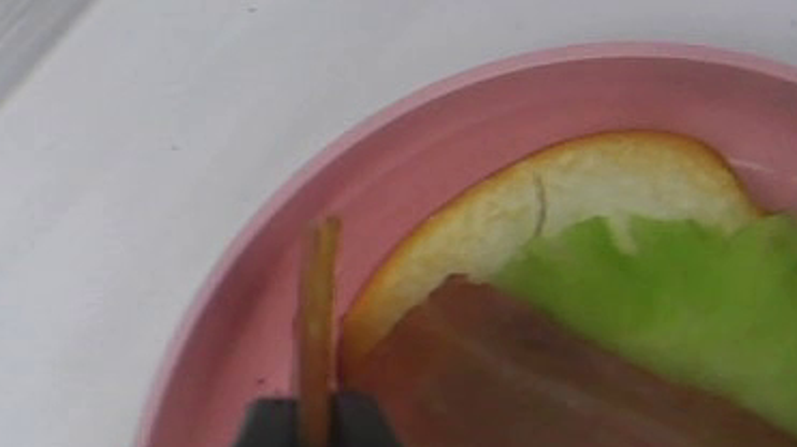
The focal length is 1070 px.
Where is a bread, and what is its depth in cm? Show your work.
Position in the image: (621, 172)
Edges: (366, 287), (721, 158)
Size in pixels = √((721 − 366)² + (287 − 158)²) = 378 px
Real size ≈ 8.1 cm
Distance from the camera = focal length × real size / size in pixels = 1070 × 8.1 / 378 = 22.9 cm
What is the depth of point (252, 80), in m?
0.262
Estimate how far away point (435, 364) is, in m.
0.213
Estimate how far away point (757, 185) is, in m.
0.239
